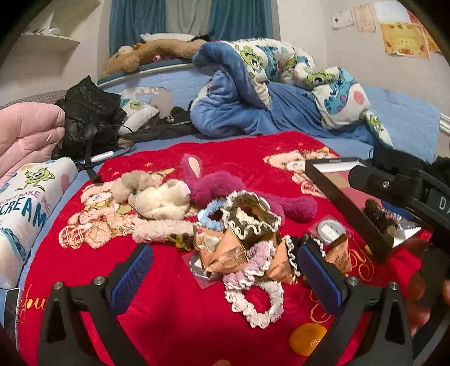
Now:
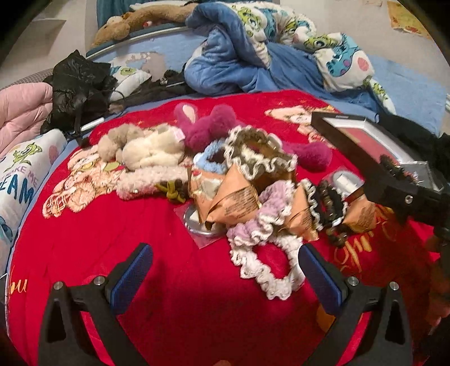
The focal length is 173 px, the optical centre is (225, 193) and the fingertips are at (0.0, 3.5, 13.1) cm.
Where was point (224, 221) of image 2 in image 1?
[220, 271]
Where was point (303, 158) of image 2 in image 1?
[291, 212]
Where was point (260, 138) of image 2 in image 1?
[252, 201]
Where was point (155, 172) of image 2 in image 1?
[166, 225]
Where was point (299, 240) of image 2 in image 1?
[279, 285]
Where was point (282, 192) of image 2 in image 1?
[264, 252]
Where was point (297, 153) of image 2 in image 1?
[286, 209]
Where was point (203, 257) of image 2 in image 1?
[204, 295]
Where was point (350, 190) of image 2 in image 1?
[331, 238]
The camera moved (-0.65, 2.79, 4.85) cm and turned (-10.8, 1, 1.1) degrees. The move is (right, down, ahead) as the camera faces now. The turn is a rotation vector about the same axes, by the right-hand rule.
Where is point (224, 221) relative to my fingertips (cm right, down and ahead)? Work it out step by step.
Match in image 1: (220, 271)
Lens distortion: too large to triangulate
Estimated depth ≈ 13.2 cm
Right of the camera = (x - centre x) × depth / focal length = (224 - 225) × 13.2 / 173 = -0.1 cm
Down from the camera = (y - centre y) × depth / focal length = (221 - 193) × 13.2 / 173 = 2.1 cm
Offset = (right, down, depth) - fingertips = (-0.1, 2.1, 13.2) - (0.0, 3.5, 13.1) = (-0.1, -1.4, 0.1) cm
Between the fingers? maybe
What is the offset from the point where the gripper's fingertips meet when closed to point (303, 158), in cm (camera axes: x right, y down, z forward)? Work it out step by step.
Match in image 1: (291, 212)
Lens distortion: too large to triangulate
Estimated depth ≈ 22.7 cm
Right of the camera ≈ 11.2 cm
Down from the camera ≈ -5.0 cm
Offset = (right, down, depth) - fingertips = (11.2, -5.0, 22.7) - (0.0, 3.5, 13.1) = (11.2, -8.5, 9.6) cm
Between the fingers? no
